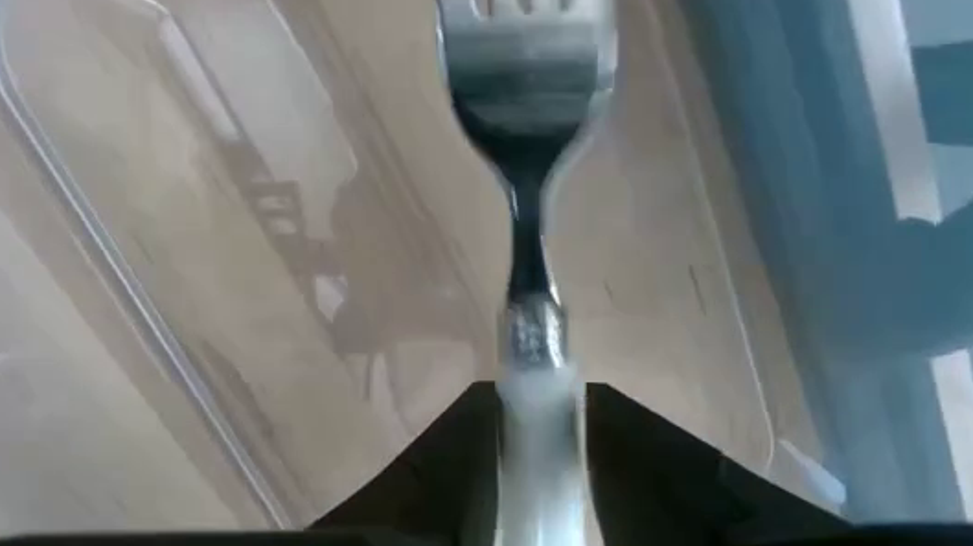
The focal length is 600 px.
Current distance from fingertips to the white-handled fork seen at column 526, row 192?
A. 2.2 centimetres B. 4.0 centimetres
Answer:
B
